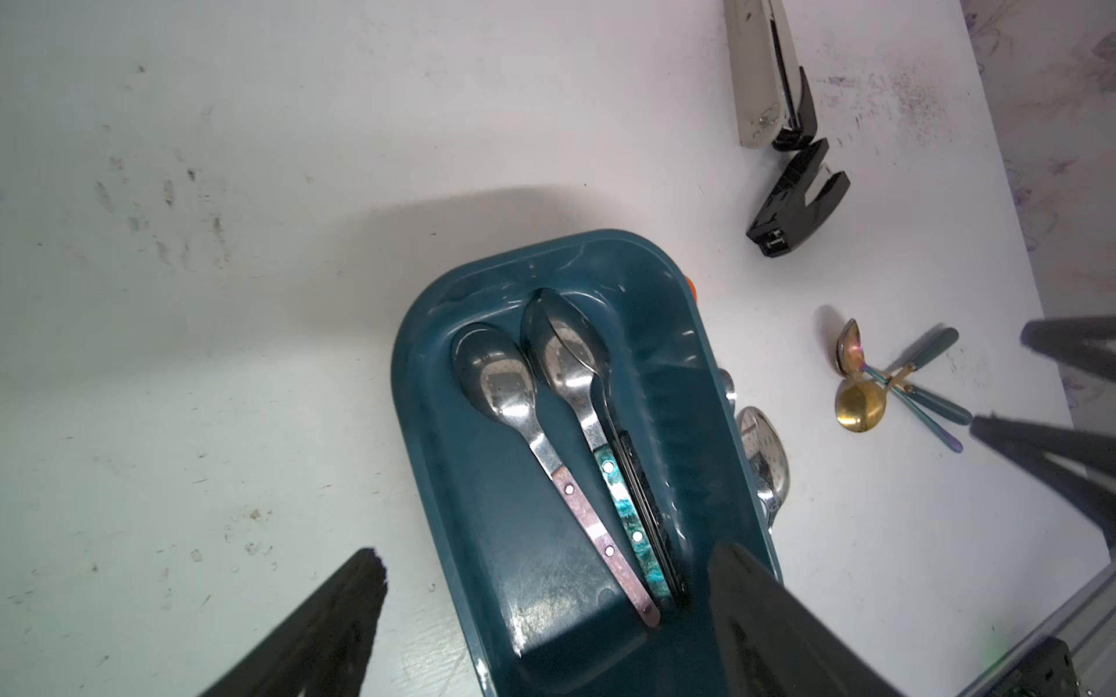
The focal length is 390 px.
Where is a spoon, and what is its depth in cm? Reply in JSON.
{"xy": [490, 364], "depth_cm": 22.7}
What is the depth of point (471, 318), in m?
0.24
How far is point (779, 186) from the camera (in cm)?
33.7
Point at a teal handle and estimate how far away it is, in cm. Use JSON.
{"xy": [606, 460], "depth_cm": 24.7}
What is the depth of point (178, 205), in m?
0.20
